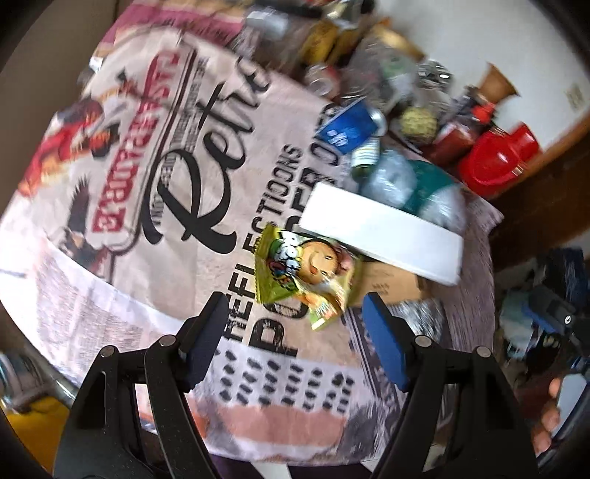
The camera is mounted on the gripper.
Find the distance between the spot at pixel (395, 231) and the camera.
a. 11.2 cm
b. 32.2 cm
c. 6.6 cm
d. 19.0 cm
d.
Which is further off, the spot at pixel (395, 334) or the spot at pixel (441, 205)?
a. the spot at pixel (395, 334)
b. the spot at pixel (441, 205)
b.
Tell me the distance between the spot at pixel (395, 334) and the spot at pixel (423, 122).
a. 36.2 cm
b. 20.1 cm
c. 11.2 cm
a.
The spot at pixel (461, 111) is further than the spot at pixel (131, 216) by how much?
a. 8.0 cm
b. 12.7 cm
b.
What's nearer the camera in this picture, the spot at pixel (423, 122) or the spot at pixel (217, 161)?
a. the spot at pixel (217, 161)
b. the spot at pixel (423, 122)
a.
